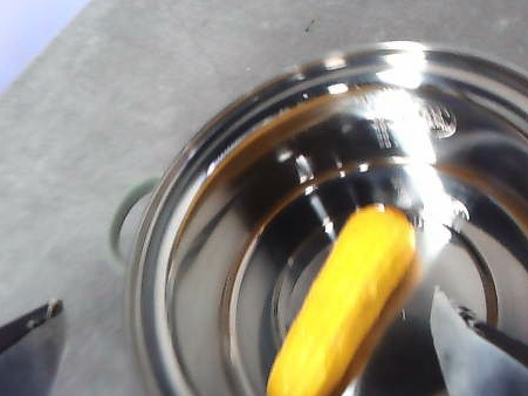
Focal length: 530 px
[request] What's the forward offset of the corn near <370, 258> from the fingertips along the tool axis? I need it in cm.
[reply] 14.6
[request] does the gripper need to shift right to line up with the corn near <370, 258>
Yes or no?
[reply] yes
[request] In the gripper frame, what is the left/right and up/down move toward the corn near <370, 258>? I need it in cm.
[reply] 6.4 right, then 5.6 down
